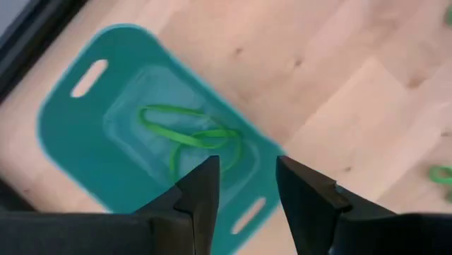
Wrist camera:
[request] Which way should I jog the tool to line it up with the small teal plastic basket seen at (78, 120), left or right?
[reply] Left.
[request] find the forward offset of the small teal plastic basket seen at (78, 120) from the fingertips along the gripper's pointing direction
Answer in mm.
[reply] 63 millimetres.
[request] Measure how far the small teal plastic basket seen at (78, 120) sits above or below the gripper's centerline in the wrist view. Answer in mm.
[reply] 4 millimetres up.
